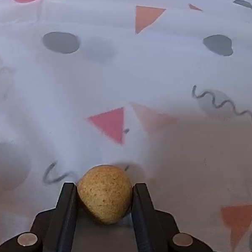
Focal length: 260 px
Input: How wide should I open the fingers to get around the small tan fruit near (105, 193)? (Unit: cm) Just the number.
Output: 2.6
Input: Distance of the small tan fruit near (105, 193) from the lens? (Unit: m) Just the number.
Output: 0.110
